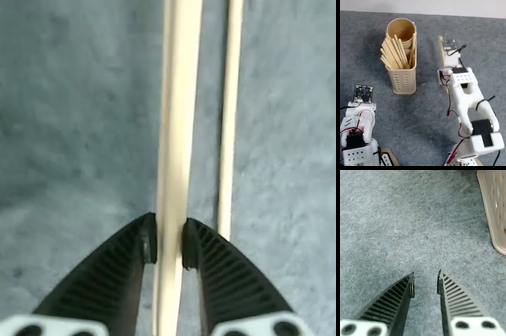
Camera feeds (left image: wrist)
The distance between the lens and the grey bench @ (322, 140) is 14.7 cm.
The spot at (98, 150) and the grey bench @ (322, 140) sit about 10.7 cm from each other.
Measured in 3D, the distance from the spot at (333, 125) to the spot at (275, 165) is 3.3 cm.
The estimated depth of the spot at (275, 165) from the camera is 14.9 cm.
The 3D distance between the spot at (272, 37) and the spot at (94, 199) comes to 11.2 cm.
